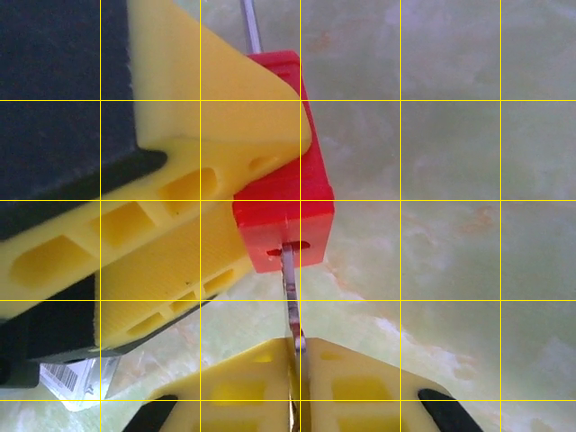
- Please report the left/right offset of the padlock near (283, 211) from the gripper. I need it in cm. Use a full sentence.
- The left-right offset of the padlock near (283, 211) with respect to the end effector is 0.3 cm left.
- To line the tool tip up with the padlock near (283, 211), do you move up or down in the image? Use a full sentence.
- Going by the hand-eye camera, the hand must shift toward the padlock near (283, 211) up.
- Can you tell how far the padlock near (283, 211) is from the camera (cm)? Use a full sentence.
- Looking through the camera, the padlock near (283, 211) is about 7.0 cm away.
